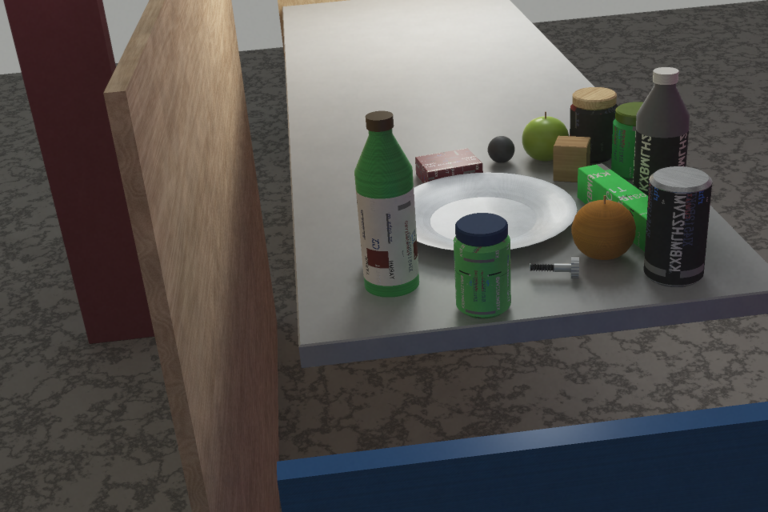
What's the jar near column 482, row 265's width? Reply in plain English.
Around 0.2 feet, I'd say.
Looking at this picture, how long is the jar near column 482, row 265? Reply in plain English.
Approximately 0.4 feet.
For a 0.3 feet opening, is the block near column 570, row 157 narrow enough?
yes
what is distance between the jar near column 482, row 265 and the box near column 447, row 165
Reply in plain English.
approx 1.3 feet
